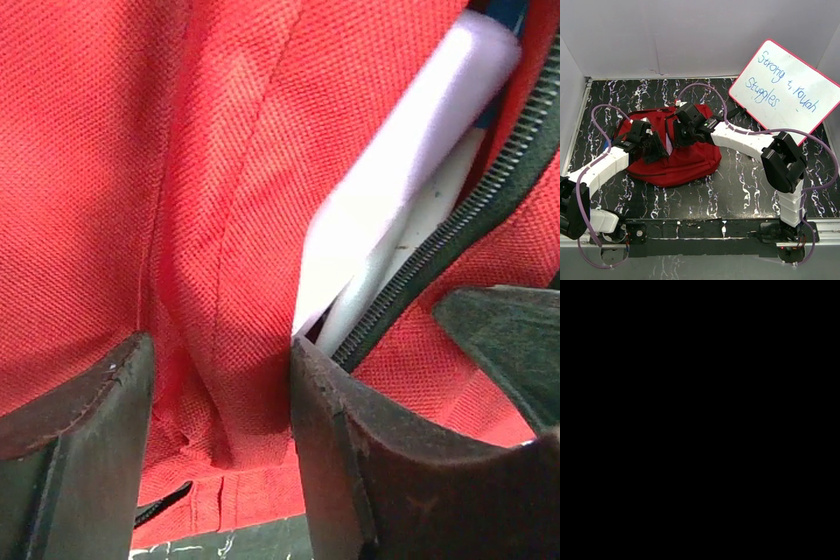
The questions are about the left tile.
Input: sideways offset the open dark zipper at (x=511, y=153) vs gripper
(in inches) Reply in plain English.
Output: To be in line with the open dark zipper at (x=511, y=153), the fingertips should slide 2.5in right.
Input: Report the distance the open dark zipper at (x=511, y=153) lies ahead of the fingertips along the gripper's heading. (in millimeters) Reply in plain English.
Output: Along where the gripper points, the separation between its tips and the open dark zipper at (x=511, y=153) is 8mm.
